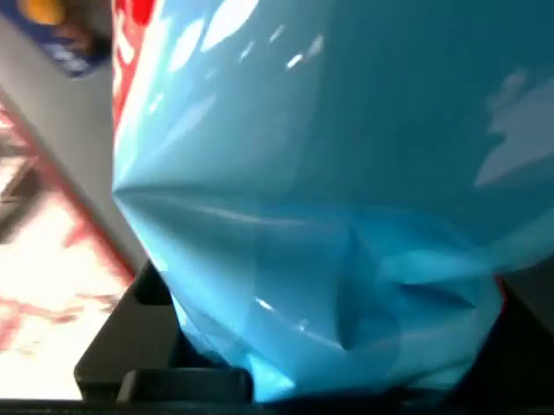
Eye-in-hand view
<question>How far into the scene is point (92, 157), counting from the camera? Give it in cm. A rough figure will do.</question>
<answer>37 centimetres</answer>
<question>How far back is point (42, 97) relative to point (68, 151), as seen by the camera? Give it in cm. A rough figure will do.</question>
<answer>10 centimetres</answer>
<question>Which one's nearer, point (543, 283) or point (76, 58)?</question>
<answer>point (543, 283)</answer>
